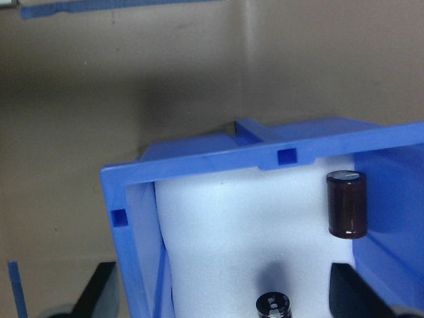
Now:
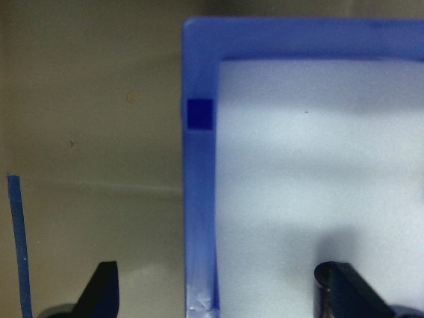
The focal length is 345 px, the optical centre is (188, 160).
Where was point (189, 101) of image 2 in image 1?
[111, 211]
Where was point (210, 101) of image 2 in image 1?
[124, 209]
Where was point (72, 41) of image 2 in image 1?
[47, 156]
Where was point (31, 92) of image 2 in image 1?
[21, 196]
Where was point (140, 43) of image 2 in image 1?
[97, 150]
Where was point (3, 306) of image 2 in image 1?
out of view
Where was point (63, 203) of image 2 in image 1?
[54, 278]
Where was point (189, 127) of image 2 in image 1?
[114, 226]
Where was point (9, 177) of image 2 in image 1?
[9, 263]
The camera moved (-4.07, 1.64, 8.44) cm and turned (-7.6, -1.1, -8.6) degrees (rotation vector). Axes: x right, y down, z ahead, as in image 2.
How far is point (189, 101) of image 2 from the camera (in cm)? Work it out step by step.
Match in image 1: (111, 211)
Lens distortion: small
Corrected for the turn = (111, 211) rotated by (7.6, 1.1, 8.6) degrees = (115, 154)
Disparity in x = 115 - 189 = -74 px
Pixels from centre = 115 - 188 = -73 px
Depth = (focal length * move right - pixels from centre * move ahead) / disparity = (345 * (-4.07) - (-73) * 8.44) / (-74) = (-1404.15 - (-616.12)) / (-74) = -788.03 / (-74) = 10.6 cm
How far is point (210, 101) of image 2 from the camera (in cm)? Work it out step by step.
Match in image 1: (124, 209)
Lens distortion: small
Corrected for the turn = (124, 209) rotated by (7.6, 1.1, 8.6) degrees = (128, 154)
Disparity in x = 128 - 210 = -82 px
Pixels from centre = 128 - 188 = -60 px
Depth = (focal length * move right - pixels from centre * move ahead) / disparity = (345 * (-4.07) - (-60) * 8.44) / (-82) = (-1404.15 - (-506.4)) / (-82) = -897.75 / (-82) = 10.9 cm
